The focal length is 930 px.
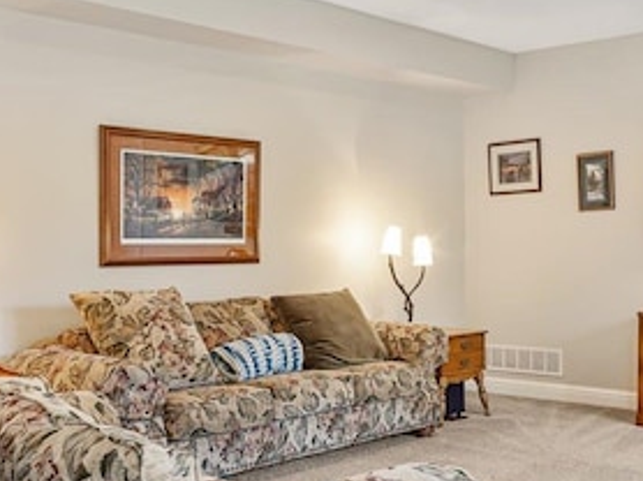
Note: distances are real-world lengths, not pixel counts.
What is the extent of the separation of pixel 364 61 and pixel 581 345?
8.32 ft

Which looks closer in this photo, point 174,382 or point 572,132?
point 174,382

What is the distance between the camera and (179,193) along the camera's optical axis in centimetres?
555

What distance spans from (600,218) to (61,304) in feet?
11.7

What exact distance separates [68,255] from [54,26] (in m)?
1.18

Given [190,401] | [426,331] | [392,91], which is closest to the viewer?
[190,401]

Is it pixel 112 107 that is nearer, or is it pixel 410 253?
pixel 112 107

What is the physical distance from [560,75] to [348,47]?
71.8 inches

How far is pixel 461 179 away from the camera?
23.7 ft

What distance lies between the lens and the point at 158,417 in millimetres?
4403

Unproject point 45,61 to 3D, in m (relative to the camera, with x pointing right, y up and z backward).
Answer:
(-1.39, 0.92, -5.04)

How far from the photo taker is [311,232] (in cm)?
623

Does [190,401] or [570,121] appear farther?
[570,121]

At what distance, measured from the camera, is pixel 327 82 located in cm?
633

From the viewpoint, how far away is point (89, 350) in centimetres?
483

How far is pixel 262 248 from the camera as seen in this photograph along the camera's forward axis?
5.96 m

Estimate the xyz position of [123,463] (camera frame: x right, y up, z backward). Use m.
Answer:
(-0.37, -0.42, -1.83)

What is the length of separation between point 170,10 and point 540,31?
8.40 feet

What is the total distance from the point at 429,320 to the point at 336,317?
4.95ft

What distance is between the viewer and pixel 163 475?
1.84m

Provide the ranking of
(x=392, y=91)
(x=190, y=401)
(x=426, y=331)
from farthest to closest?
(x=392, y=91) > (x=426, y=331) > (x=190, y=401)

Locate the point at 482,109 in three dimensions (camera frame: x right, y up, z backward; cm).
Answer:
(125, 102, -712)

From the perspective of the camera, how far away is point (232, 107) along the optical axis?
5810mm
